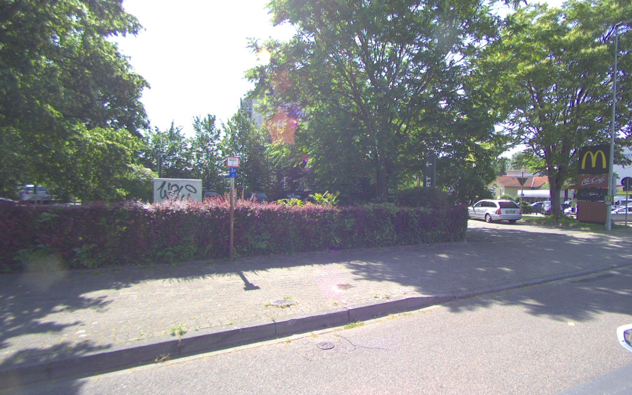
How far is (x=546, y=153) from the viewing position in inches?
835

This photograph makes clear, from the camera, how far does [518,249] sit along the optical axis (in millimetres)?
9482

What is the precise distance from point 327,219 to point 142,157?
25966 mm

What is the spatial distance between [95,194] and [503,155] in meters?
24.0

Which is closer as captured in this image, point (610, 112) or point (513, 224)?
point (513, 224)

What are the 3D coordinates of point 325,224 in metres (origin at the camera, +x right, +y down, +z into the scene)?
(0.23, 0.64, 7.87)

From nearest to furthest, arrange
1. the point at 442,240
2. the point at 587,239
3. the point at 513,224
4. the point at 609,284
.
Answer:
the point at 609,284
the point at 442,240
the point at 587,239
the point at 513,224

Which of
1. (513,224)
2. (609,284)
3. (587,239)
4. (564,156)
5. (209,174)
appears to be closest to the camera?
(609,284)

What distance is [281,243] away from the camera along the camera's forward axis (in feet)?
24.1

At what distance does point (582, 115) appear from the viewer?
19.4m

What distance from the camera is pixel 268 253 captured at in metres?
7.18

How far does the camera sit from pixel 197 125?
28287 mm

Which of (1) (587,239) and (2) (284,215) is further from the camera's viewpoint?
(1) (587,239)

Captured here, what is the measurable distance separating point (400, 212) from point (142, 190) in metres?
8.77

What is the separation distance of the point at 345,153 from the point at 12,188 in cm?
960

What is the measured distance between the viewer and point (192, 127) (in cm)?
2836

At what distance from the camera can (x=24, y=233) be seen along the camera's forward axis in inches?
200

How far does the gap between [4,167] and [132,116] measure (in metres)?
15.7

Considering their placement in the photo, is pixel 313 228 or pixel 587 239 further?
pixel 587 239

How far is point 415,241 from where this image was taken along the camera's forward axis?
945 cm

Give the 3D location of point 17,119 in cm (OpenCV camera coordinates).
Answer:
(-559, -140, 615)

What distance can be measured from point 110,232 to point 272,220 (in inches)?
118

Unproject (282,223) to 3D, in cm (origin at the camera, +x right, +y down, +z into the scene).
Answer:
(-75, 57, 728)
